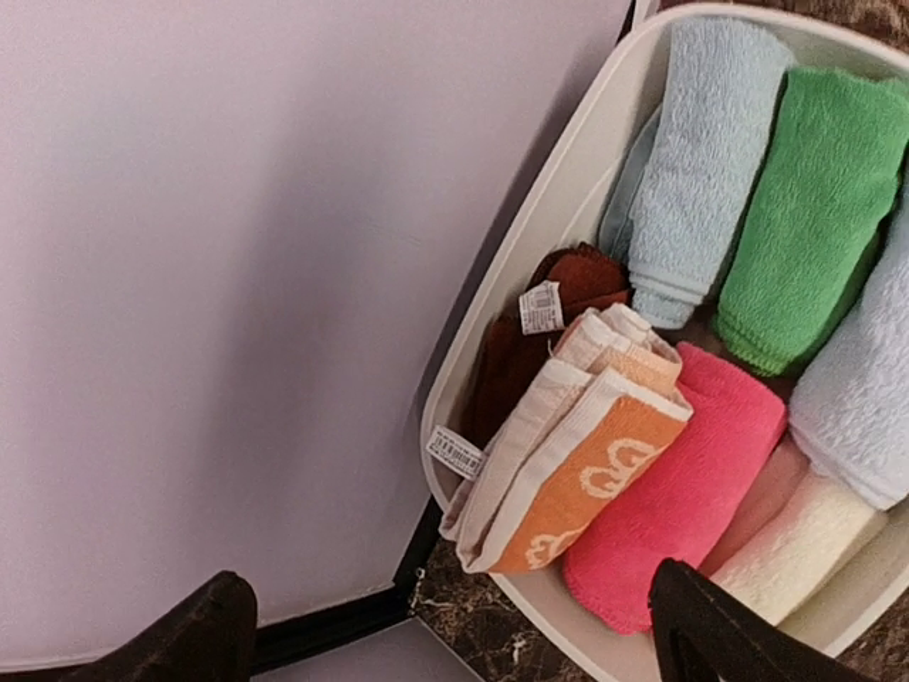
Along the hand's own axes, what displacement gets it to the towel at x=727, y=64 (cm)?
right by 14.1, up by 13.9 and forward by 16.9

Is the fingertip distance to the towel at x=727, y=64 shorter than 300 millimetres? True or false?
True.

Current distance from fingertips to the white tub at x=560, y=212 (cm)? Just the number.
24.5

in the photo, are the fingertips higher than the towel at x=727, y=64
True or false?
False.

